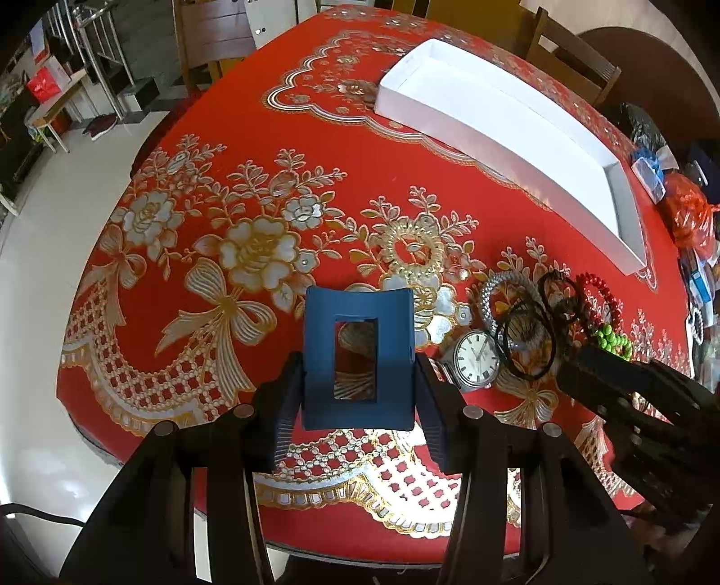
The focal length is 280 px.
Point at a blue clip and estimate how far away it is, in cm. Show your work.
Location: (388, 309)
Opposite edges: (358, 292), (358, 427)
Size in the image = 427 - 292 = 135 px
Actual size: about 5.8 cm
Distance from the camera = focal length * actual size / size in the image = 280 * 5.8 / 135 = 12.0 cm
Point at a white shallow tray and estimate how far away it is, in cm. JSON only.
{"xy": [443, 92], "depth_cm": 23.9}
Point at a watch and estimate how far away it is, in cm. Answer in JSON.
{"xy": [471, 362], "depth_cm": 14.8}
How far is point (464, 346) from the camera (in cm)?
15.0
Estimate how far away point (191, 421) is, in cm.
12.7
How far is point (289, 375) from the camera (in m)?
0.098
